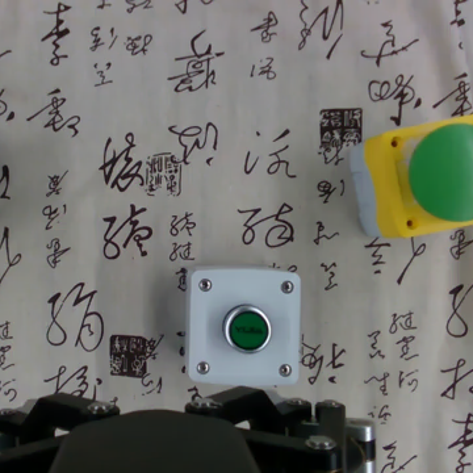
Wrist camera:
To get the green domed cap located at (459, 162) centred in the shot as soon as possible, should the camera turn right or left?
[A] left
[B] right
Answer: B
If a card slides sideways across the lens and the green button located at (248, 330) is still visible after the green domed cap located at (459, 162) is hidden, which side did the card come from, right or left?
[A] left
[B] right
Answer: B
Trimming the image from the bottom edge upward, which of the green button located at (248, 330) or the green domed cap located at (459, 162) stays visible longer?
[A] the green button
[B] the green domed cap
Answer: B
If you slide a sheet of paper down over the printed photo from its top edge, which of the green domed cap located at (459, 162) or the green button located at (248, 330) gets hidden first?
[A] the green button
[B] the green domed cap
Answer: B
